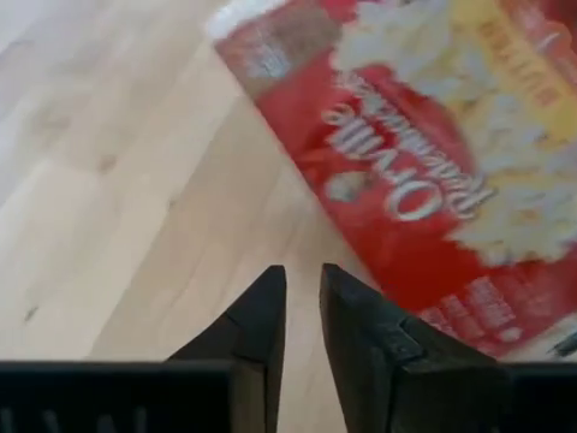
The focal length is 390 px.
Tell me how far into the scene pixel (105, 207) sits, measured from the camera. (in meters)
0.206 metres
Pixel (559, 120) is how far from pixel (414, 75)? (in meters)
0.046 metres
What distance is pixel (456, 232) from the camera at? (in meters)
0.132 metres
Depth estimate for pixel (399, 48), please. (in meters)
0.132 metres
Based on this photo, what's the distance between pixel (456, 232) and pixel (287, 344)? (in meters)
0.084 metres
